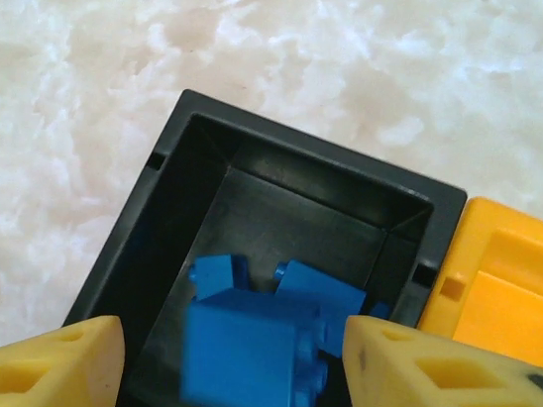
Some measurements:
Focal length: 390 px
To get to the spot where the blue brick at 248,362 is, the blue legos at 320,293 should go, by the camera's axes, 3.6 cm left, 0.9 cm down and 5.3 cm back.
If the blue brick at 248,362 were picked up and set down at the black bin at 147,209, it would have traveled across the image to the left.
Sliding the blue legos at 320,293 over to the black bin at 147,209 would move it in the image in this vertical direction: up.
